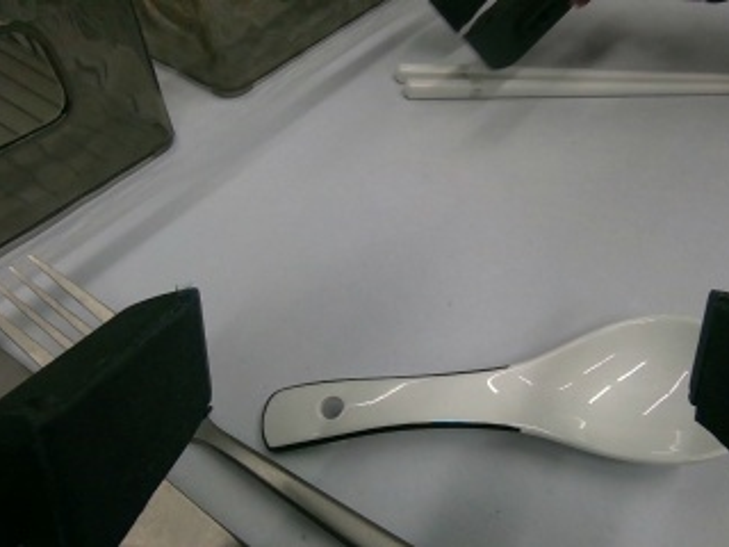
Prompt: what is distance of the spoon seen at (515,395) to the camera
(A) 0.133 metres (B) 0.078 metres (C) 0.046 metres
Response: A

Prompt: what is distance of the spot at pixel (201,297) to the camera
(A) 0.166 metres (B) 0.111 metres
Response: A

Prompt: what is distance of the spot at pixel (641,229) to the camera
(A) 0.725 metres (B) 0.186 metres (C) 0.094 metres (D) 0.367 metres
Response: B

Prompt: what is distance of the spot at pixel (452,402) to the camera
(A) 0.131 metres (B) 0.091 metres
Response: A

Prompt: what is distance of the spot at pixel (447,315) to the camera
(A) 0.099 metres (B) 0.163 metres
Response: B

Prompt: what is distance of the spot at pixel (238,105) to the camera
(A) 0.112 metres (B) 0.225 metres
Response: B

